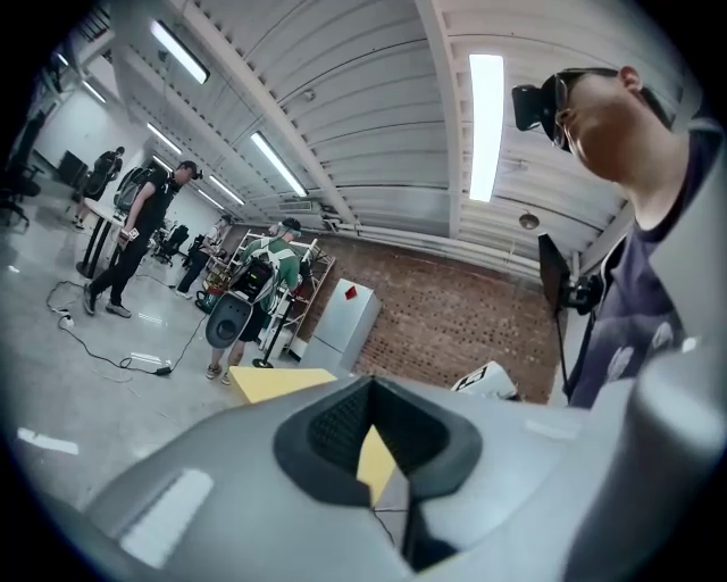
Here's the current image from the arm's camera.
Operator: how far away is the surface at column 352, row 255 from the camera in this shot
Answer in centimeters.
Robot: The surface at column 352, row 255 sits about 315.4 cm away.
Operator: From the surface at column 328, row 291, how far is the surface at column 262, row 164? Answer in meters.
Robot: It comes to 2.804 m.
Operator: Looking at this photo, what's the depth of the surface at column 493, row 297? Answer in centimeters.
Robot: That's 202.0 cm.
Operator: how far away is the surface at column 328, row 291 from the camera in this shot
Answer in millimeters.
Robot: That's 3051 mm.
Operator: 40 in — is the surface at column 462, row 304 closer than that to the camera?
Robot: no
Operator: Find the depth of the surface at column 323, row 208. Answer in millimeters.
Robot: 3250 mm or so.
